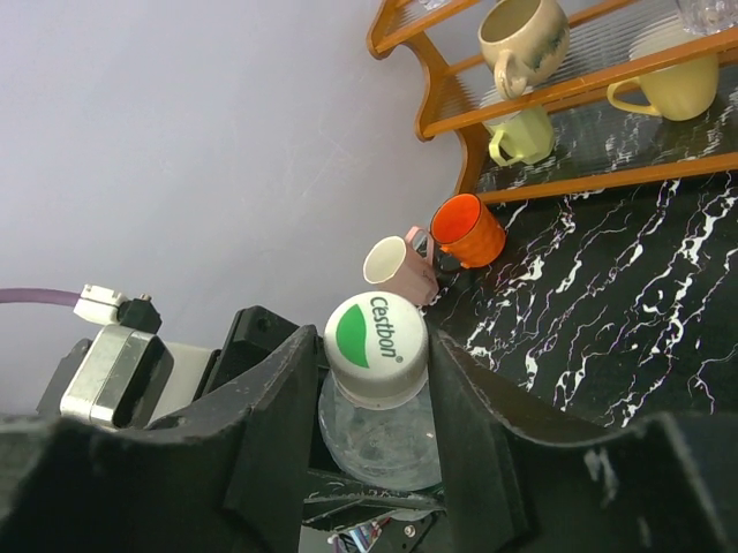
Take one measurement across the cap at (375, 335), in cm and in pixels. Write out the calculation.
Actual size ≈ 3.8 cm
Edge pixels: (375, 292), (375, 409)
Apparent size = 409 − 292 = 117 px
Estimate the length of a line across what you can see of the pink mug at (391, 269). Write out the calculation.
Actual size ≈ 11.0 cm
Edge pixels: (363, 273), (432, 264)
Apparent size = √((432 − 363)² + (273 − 264)²) = 70 px
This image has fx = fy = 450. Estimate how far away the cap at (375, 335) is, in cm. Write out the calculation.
Depth = focal length × actual size / apparent size = 450 × 3.8 / 117 = 14.6 cm
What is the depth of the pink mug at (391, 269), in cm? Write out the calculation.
Depth = focal length × actual size / apparent size = 450 × 11.0 / 70 = 70.7 cm
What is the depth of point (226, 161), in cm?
67.0
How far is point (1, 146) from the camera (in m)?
0.542
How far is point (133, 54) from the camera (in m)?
0.567
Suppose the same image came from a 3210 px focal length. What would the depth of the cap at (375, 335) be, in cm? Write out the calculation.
Depth = focal length × actual size / apparent size = 3210 × 3.8 / 117 = 104.3 cm
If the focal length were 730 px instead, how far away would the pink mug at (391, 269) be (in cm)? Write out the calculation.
Depth = focal length × actual size / apparent size = 730 × 11.0 / 70 = 114.7 cm
